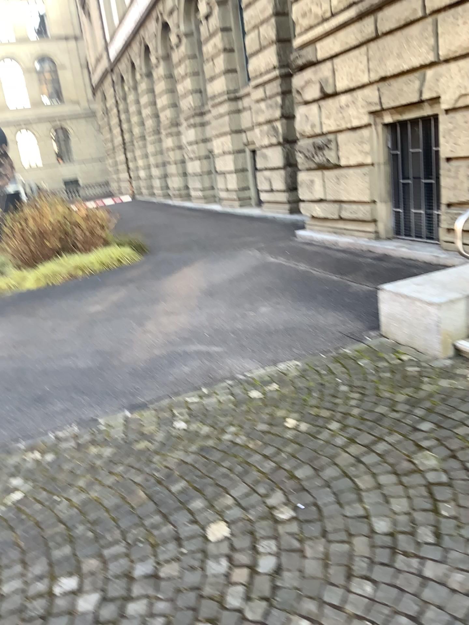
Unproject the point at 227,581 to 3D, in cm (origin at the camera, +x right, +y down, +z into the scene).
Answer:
(-2, 105, 199)

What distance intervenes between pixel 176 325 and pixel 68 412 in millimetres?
1459

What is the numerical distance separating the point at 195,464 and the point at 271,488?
0.49m

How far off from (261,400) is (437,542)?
1.53 meters

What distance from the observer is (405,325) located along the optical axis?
12.7ft

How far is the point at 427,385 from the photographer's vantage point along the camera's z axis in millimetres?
3285

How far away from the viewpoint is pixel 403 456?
260 cm

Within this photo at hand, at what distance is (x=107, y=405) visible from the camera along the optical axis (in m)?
3.67

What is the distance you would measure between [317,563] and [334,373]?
5.74 feet

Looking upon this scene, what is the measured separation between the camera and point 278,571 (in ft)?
6.60

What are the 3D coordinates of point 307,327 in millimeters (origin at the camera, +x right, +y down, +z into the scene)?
(644, 186, 4496)

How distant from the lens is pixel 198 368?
4016mm

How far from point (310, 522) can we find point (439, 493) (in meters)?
0.60

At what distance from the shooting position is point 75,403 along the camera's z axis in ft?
12.4

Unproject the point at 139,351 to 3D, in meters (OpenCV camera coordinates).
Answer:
(-0.80, 0.39, 4.43)

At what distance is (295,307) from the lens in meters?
4.95

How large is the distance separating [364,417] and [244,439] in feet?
2.32

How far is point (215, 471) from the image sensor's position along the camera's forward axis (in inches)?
107
